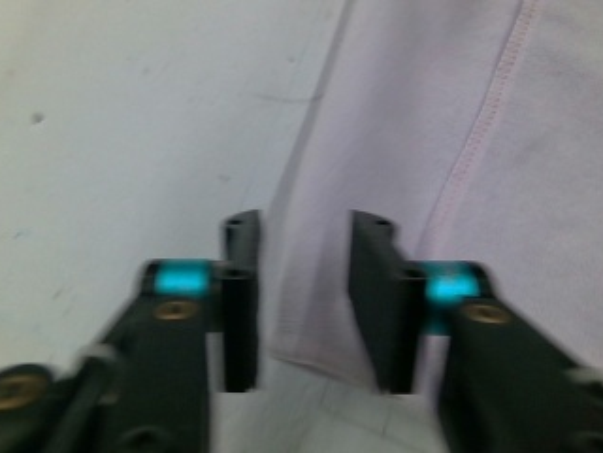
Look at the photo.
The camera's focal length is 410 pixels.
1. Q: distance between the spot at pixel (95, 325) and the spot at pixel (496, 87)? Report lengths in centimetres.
~19 centimetres.
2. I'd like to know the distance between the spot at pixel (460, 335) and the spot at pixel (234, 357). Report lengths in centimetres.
~4 centimetres.
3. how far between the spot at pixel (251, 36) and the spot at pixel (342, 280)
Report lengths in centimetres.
~12 centimetres.
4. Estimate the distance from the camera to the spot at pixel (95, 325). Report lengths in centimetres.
~16 centimetres.
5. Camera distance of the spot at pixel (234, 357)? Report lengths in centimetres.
~8 centimetres.
